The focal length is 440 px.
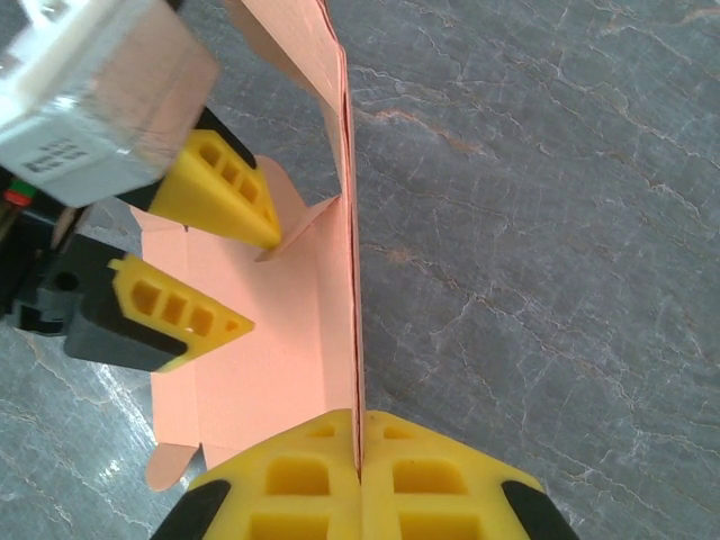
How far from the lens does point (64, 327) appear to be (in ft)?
0.49

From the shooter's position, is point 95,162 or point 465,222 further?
point 465,222

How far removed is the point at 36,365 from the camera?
0.31 m

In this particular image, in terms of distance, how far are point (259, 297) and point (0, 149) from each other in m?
0.17

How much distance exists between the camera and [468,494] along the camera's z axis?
6.2cm

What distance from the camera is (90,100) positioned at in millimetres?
86

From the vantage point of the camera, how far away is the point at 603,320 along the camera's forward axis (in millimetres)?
316

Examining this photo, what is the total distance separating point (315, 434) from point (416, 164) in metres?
0.29

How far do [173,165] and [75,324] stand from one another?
70 millimetres

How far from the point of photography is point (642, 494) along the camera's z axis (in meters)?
0.29

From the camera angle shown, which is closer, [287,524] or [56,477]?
[287,524]

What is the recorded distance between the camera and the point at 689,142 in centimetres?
34.0

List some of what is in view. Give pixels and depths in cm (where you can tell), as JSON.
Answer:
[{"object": "grey marbled table", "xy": [540, 225], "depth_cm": 32.9}, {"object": "paper box", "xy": [281, 338]}]

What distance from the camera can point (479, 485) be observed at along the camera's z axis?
0.207 ft

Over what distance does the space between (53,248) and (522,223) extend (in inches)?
11.42

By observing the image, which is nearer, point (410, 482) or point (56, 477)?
point (410, 482)

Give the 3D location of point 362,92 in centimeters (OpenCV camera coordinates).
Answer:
(-0.1, -13.8, 35.0)

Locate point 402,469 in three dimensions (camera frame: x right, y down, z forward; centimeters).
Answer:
(0.6, 3.3, 7.2)
